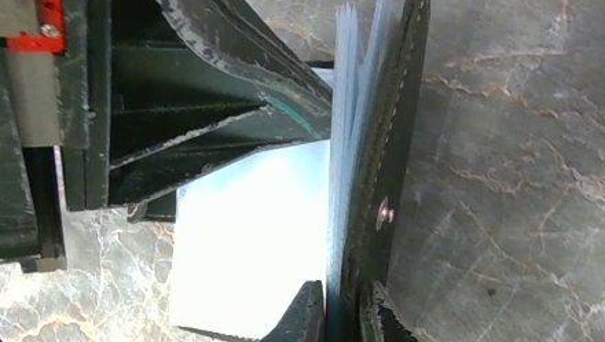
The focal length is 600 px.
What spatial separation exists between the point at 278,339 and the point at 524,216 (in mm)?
101

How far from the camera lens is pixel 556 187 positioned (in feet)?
0.55

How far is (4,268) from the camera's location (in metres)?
0.30

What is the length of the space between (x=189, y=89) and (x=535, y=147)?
10.0cm

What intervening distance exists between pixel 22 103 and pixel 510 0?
0.460 feet

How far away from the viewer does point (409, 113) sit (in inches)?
5.68

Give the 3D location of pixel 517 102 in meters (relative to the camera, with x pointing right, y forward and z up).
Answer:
(0.065, 0.177, 0.021)

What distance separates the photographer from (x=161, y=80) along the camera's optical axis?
14.8 centimetres

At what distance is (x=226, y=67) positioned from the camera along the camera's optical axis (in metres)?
0.14

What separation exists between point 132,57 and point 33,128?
0.107 ft

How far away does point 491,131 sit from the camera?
18.0cm

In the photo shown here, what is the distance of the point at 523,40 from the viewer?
17.8 centimetres

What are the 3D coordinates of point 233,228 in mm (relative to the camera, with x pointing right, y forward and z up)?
(-26, 230, -22)

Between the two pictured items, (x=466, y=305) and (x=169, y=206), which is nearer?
(x=466, y=305)

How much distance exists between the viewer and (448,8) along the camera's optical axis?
0.630 ft

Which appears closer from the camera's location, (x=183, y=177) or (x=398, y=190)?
(x=398, y=190)

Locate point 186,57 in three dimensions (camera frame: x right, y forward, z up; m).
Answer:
(-0.026, 0.143, 0.026)

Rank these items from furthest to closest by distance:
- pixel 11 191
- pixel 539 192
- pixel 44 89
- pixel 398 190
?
pixel 539 192
pixel 398 190
pixel 11 191
pixel 44 89

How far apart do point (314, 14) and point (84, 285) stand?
0.16 m

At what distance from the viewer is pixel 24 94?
0.10 m

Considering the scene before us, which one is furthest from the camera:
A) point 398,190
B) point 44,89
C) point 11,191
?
point 398,190

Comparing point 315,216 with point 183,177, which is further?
point 315,216
